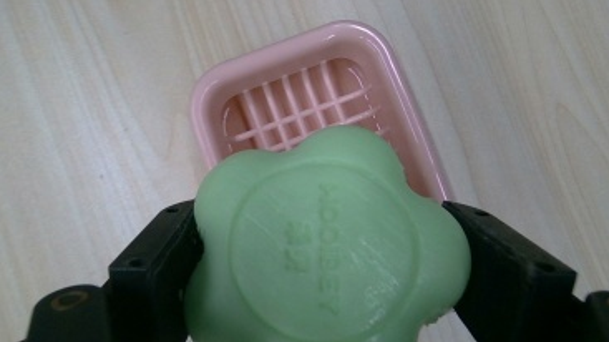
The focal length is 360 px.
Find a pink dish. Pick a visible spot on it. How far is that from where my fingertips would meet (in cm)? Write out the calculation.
Where the fingertips would meet: pixel (313, 216), depth ≈ 11.2 cm
Pink dish: pixel (311, 97), depth ≈ 15.5 cm
Ahead = object depth − fingertip depth = 15.5 − 11.2 = 4.3 cm
Right of the fingertips ≈ 0.2 cm
Down from the fingertips ≈ -4.9 cm
Distance = √(ahead² + right² + down²) = √(4.3² + 0.2² + (-4.9)²) = 6.5 cm
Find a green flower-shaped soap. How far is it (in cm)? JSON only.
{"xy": [324, 266], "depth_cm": 6.9}
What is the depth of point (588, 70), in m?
0.170
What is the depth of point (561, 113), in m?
0.170
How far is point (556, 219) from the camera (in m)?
0.169
